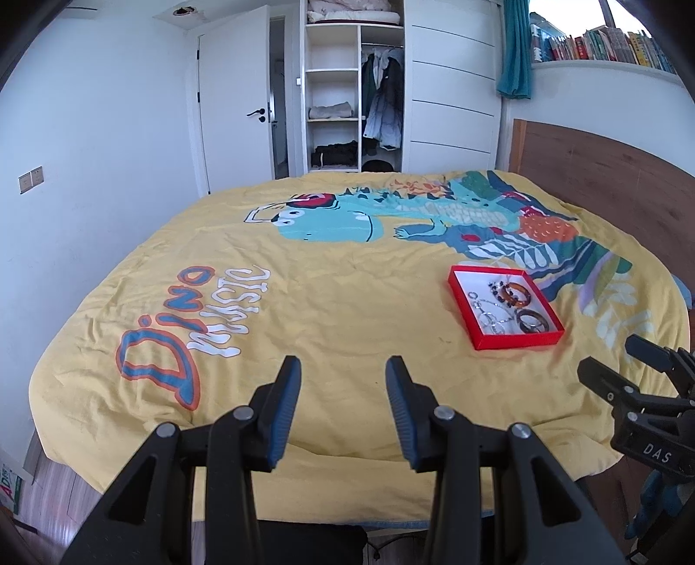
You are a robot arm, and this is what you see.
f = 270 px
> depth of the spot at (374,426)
The depth is 0.30 m.
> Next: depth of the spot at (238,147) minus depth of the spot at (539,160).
Depth difference is 0.74 m.
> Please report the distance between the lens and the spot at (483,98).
1.30 m.
